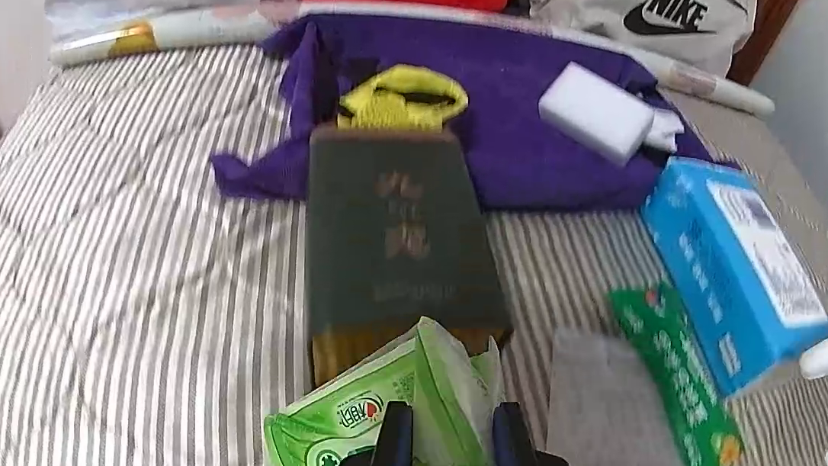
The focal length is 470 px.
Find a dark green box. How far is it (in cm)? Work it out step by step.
Position in the image: (397, 241)
Endpoints: (305, 259), (485, 222)
Size in pixels = √((485 - 305)² + (259 - 222)²) = 184 px
Physical size ≈ 7.8 cm
Distance = focal length · physical size / size in pixels = 470 · 7.8 / 184 = 19.9 cm
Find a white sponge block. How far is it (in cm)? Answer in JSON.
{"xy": [592, 111], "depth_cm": 32.3}
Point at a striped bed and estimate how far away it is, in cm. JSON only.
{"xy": [77, 302], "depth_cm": 20.1}
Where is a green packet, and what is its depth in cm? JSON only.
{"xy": [680, 386], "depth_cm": 24.5}
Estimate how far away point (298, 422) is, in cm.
14.7
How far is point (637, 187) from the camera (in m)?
0.305
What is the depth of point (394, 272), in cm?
17.8
